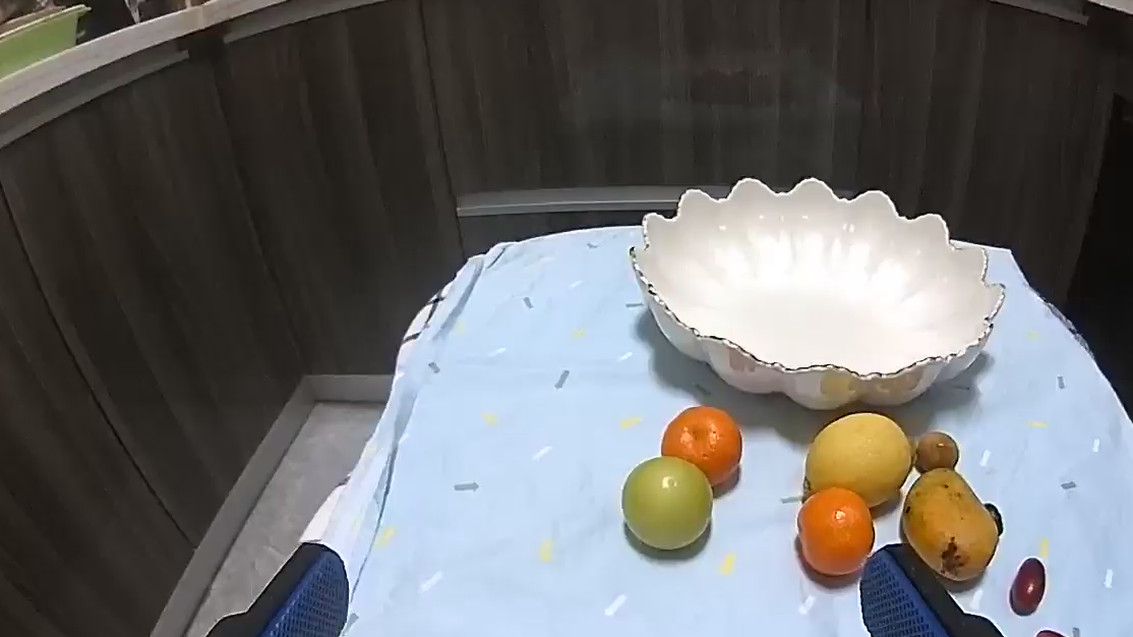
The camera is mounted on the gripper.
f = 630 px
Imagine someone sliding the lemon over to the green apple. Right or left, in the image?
left

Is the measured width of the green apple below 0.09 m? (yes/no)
Yes

